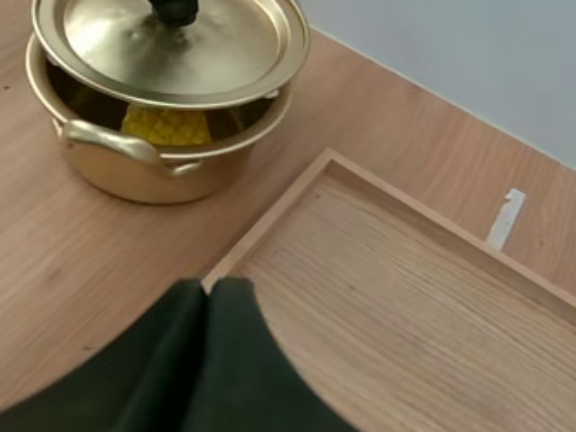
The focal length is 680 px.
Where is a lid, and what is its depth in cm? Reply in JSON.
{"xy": [246, 42], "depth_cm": 42.3}
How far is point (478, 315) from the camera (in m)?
0.406
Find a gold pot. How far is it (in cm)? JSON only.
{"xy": [189, 171], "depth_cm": 38.7}
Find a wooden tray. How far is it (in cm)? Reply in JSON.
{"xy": [544, 413], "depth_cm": 36.9}
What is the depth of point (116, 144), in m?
0.337
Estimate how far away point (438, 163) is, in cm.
51.0
